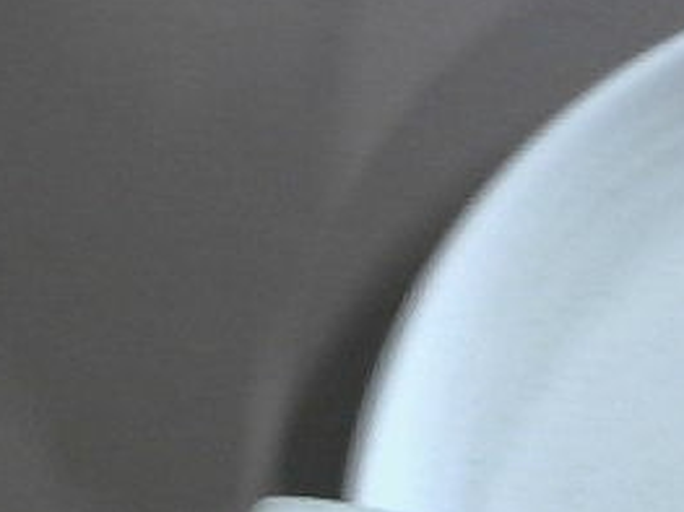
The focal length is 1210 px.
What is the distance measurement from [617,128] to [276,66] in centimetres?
6.4

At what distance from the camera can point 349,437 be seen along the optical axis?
23.3cm

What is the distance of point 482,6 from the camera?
23.1 centimetres

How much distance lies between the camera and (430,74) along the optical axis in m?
0.231

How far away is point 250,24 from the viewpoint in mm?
228

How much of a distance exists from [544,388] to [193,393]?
0.066m

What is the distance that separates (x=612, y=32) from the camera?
0.233 meters

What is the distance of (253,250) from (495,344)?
4.8 centimetres

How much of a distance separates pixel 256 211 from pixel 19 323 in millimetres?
50

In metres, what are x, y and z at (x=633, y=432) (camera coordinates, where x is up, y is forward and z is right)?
(-0.033, 0.232, 0.054)

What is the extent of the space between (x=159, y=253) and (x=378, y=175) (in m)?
0.044

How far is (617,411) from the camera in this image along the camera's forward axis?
0.232 meters

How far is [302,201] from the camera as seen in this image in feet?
0.756

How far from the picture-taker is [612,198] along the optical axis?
0.222m

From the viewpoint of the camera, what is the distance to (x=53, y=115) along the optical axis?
22.6 centimetres

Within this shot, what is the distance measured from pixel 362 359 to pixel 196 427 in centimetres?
3.4

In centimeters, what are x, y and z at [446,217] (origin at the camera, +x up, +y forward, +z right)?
(0.8, 23.2, 2.0)

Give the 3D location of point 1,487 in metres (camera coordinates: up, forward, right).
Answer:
(-0.044, 0.229, -0.065)
